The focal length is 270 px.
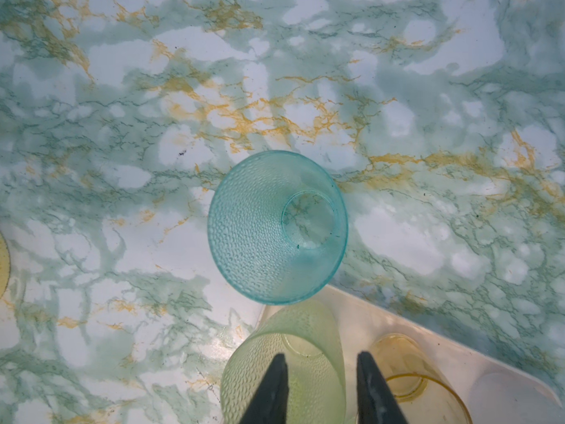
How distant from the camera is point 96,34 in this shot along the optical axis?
0.32 metres

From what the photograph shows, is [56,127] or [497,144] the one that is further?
[56,127]

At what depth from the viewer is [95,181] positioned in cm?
32.5

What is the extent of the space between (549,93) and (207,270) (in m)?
0.35

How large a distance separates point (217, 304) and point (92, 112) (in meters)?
0.23

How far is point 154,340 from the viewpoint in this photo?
0.31 m

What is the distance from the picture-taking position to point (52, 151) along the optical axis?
33.9 centimetres

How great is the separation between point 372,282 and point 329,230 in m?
0.06

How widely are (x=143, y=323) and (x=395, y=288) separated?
0.26 meters

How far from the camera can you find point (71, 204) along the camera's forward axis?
1.092 feet

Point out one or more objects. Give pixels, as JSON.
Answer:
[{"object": "teal glass", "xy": [275, 227]}]

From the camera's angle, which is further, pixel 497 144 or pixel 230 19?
pixel 230 19

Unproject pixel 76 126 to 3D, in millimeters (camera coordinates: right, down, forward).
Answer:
(-218, -87, 330)

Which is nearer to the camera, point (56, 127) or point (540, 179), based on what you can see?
point (540, 179)

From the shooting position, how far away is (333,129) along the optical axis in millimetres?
257

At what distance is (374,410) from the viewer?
6.6cm

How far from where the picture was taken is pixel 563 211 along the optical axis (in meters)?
0.20

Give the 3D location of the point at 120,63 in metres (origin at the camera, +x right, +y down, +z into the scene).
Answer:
(-0.167, -0.147, 0.316)
